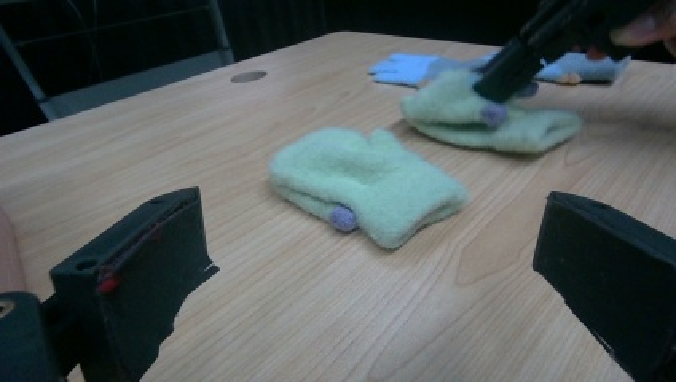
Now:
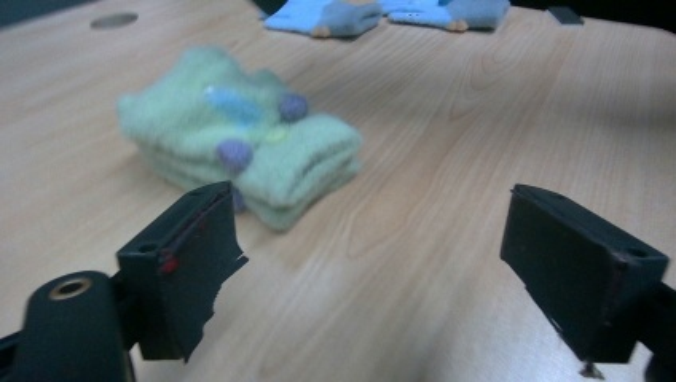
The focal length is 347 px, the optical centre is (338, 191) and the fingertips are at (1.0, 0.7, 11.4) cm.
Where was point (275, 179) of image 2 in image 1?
[386, 214]
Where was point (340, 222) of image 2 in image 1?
[448, 251]
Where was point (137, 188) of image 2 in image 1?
[261, 204]
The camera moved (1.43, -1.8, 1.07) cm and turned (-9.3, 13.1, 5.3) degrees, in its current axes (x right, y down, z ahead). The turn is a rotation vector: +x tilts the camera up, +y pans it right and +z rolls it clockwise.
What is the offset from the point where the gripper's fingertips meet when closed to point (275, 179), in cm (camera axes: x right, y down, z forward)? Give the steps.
In image 1: (386, 214)
Lens distortion: small
With the camera's turn undone = (386, 214) rotated by (9.3, -13.1, -5.3) degrees = (306, 157)
Parallax in x = 306 - 275 = 31 px
Pixels from centre = 306 - 338 = -32 px
Depth = (focal length × move right - pixels from centre × move ahead) / parallax = (347 × 1.43 - (-32) × 1.07) / 31 = (496.21 - (-34.24)) / 31 = 530.45 / 31 = 17.1 cm
Right of the camera = (x - centre x) × depth / focal length = (275 - 338) × 17.1 / 347 = -3.1 cm
Down from the camera = (y - centre y) × depth / focal length = (179 - 191) × 17.1 / 347 = -0.6 cm
From the fingertips = (right, down, depth) - fingertips = (-3.1, -0.6, 17.1) - (1.0, 0.7, 11.4) = (-4.1, -1.3, 5.7) cm
Would closing now pinch that exact spot? no
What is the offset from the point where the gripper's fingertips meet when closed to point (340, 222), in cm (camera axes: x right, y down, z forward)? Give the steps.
In image 1: (448, 251)
Lens distortion: small
With the camera's turn undone = (448, 251) rotated by (9.3, -13.1, -5.3) degrees = (367, 186)
Parallax in y = 186 - 222 = -36 px
Pixels from centre = 186 - 191 = -5 px
Depth = (focal length × move down - pixels from centre × move ahead) / parallax = (347 × (-1.8) - (-5) × 1.07) / (-36) = (-624.6 - (-5.35)) / (-36) = -619.25 / (-36) = 17.2 cm
Right of the camera = (x - centre x) × depth / focal length = (340 - 338) × 17.2 / 347 = 0.1 cm
Down from the camera = (y - centre y) × depth / focal length = (222 - 191) × 17.2 / 347 = 1.5 cm
From the fingertips = (right, down, depth) - fingertips = (0.1, 1.5, 17.2) - (1.0, 0.7, 11.4) = (-0.9, 0.8, 5.8) cm
Would closing now pinch that exact spot? no
